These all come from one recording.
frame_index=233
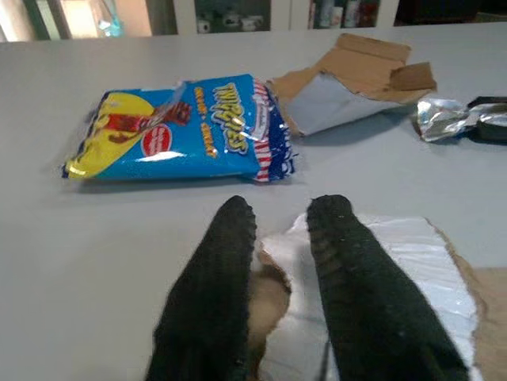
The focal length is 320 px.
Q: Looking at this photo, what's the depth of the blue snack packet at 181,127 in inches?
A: 8.2
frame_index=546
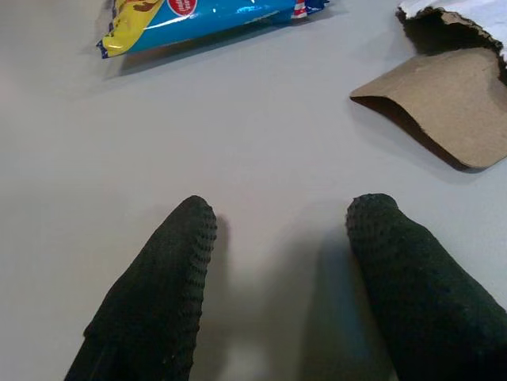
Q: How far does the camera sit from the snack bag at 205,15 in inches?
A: 7.2
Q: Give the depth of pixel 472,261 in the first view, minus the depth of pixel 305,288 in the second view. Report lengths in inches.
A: 2.5
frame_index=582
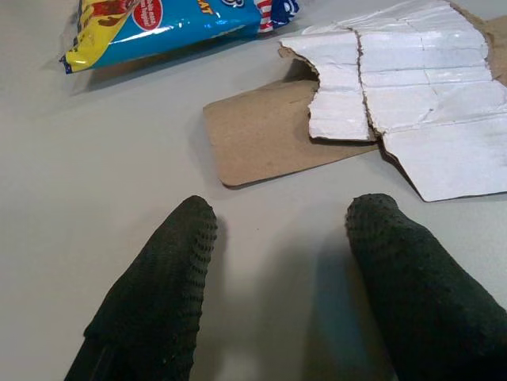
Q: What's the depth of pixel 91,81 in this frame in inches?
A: 8.2
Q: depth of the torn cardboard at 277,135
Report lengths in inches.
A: 5.1
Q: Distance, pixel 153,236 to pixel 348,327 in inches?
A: 2.3
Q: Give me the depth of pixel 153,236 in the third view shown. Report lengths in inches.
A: 3.2
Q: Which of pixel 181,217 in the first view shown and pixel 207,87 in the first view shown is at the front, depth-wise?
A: pixel 181,217 in the first view shown
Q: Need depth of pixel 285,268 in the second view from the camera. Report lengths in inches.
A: 4.0
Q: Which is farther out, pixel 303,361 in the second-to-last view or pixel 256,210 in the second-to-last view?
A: pixel 256,210 in the second-to-last view
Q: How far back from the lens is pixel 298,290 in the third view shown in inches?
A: 3.8
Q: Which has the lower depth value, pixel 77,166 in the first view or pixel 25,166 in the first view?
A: pixel 77,166 in the first view
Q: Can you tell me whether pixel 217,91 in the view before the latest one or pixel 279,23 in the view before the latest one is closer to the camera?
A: pixel 217,91 in the view before the latest one
